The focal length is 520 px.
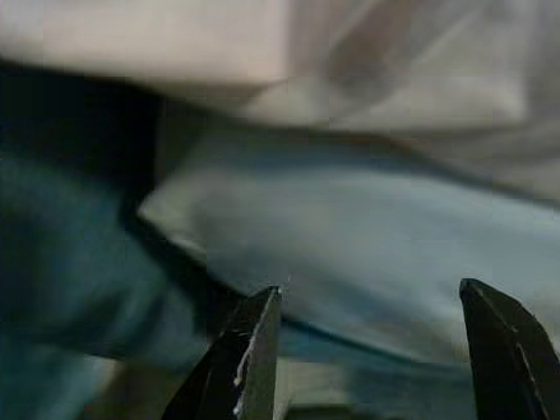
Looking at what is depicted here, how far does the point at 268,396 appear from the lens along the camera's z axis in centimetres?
9.7

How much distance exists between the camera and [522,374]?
7.6 cm

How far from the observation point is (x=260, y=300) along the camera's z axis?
10.8cm

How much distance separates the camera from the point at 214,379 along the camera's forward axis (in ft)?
0.28
